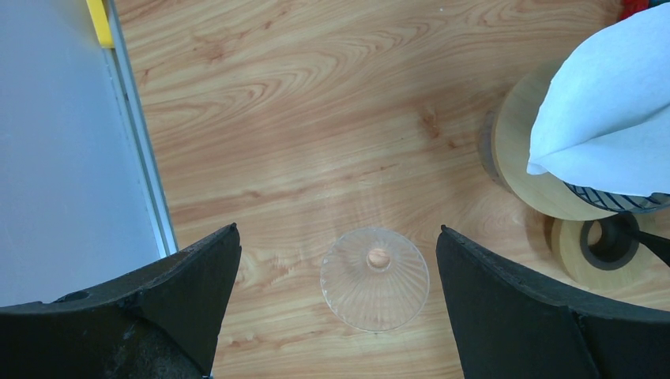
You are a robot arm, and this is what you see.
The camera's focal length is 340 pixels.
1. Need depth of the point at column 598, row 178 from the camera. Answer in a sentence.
In this image, the depth of the point at column 598, row 178 is roughly 6.8 inches.
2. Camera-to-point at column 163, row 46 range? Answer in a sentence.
Looking through the camera, the point at column 163, row 46 is about 15.8 inches away.
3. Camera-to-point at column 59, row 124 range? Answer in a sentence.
The point at column 59, row 124 sits 14.6 inches from the camera.
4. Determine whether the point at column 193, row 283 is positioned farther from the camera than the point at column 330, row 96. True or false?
False
